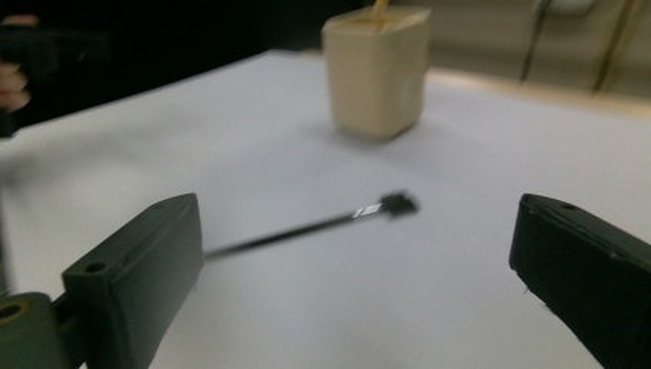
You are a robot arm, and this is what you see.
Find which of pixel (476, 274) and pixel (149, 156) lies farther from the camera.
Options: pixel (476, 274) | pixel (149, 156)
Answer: pixel (149, 156)
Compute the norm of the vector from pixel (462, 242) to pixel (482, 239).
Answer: 0.014 metres
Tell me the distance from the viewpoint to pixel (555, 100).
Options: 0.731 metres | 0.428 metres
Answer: 0.428 metres
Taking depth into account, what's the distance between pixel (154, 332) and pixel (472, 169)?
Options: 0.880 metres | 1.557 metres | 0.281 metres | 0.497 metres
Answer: 0.281 metres
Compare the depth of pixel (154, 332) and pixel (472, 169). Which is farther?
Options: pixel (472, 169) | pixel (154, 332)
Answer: pixel (472, 169)
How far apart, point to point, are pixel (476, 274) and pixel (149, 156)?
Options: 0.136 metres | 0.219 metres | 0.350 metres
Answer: 0.350 metres
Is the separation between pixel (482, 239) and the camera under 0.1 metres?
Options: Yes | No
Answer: No
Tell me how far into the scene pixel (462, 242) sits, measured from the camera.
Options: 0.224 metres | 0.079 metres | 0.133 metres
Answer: 0.224 metres
